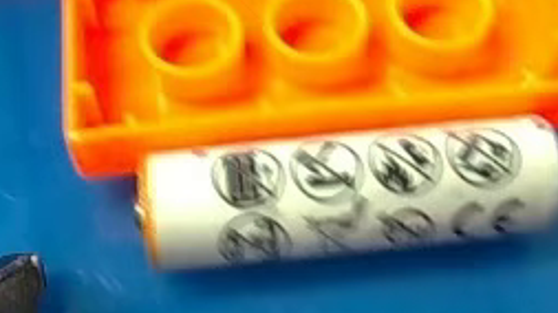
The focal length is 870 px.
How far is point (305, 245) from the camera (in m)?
0.104
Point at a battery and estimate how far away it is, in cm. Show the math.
Location: (455, 184)
Edges: (347, 135), (358, 251)
Size in the image = √((358 - 347)² + (251 - 135)²) = 117 px
True size ≈ 1.4 cm
Distance from the camera = focal length × true size / size in the image = 870 × 1.4 / 117 = 10.4 cm
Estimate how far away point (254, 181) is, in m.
0.102
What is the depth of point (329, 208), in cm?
10.2
